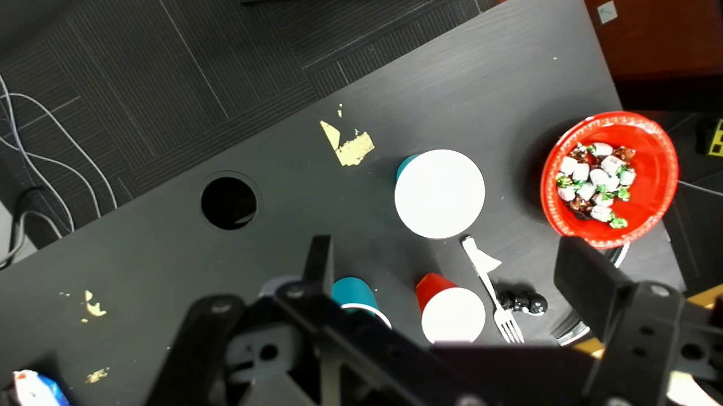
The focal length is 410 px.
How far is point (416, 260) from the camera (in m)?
0.58
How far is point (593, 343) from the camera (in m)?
0.62
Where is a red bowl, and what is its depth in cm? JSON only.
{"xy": [618, 128], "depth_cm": 52.0}
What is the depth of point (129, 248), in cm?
55.8
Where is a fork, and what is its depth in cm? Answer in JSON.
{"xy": [508, 327], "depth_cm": 60.8}
